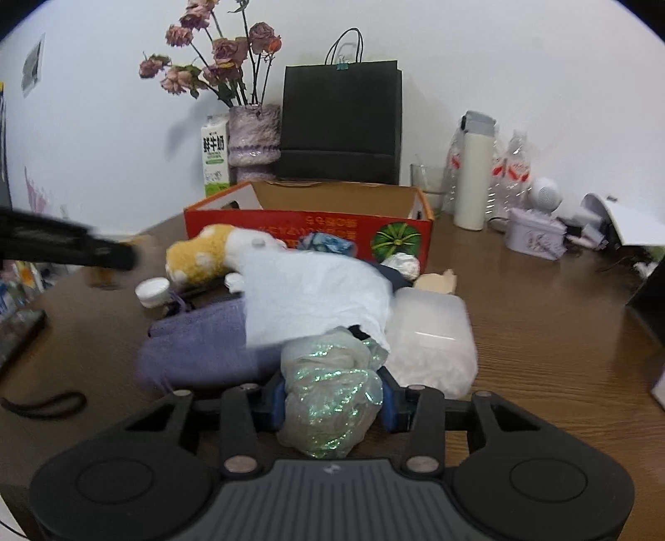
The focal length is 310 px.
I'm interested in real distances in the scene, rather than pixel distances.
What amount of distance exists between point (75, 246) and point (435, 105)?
0.69 m

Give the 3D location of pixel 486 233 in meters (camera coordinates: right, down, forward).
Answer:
(0.292, -0.128, 0.521)

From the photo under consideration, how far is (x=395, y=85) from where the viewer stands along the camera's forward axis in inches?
18.30

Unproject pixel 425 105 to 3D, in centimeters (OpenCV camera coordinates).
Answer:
(20.6, -42.8, 55.6)

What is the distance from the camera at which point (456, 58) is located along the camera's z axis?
18.64 inches

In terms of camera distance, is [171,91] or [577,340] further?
[171,91]

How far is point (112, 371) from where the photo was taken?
20.8 cm

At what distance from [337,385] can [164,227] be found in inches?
23.16

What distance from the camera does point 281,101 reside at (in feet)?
2.06

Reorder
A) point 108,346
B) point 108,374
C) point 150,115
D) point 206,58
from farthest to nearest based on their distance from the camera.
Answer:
point 150,115 → point 206,58 → point 108,346 → point 108,374

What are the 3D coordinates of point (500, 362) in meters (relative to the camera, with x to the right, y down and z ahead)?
(0.141, 0.051, 0.227)

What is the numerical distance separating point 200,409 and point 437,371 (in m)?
0.12

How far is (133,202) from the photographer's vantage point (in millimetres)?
924

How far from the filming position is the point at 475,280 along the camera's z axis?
0.35 meters

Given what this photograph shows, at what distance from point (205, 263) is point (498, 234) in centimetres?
51.6

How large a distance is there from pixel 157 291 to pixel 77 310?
0.13 metres

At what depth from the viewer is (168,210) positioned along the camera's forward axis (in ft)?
2.94

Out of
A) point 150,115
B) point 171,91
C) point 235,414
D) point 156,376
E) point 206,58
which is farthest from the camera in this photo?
point 150,115

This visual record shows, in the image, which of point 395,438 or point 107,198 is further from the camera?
point 107,198

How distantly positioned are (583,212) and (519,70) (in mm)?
364

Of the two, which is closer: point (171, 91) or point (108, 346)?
point (108, 346)

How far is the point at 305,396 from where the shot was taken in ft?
0.36

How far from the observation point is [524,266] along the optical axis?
1.314 feet
